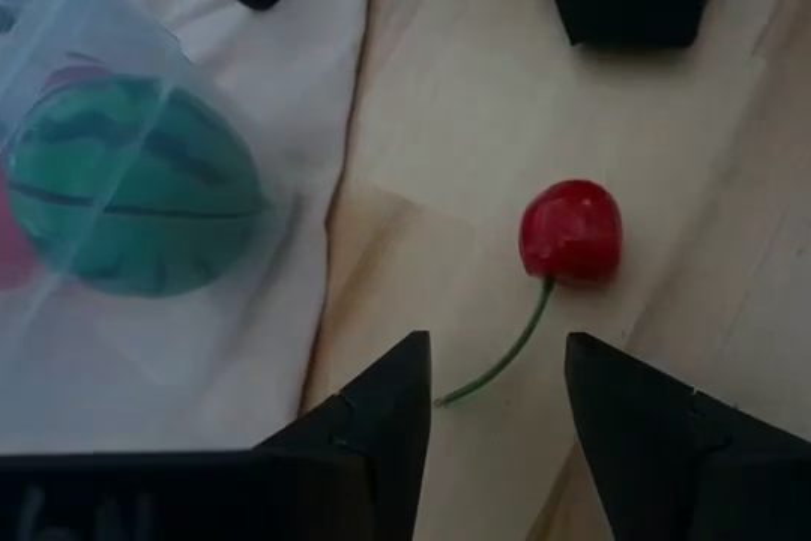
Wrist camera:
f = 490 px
Operator: If this photo were mirrored top-to-bottom, would the cherry near x=572, y=232 appear on the right or left of the toy watermelon near x=131, y=187?
Robot: Right.
Operator: If the photo is rotated 180 degrees, on which side of the toy watermelon near x=131, y=187 does the cherry near x=572, y=232 appear, left or right?
Robot: Left.
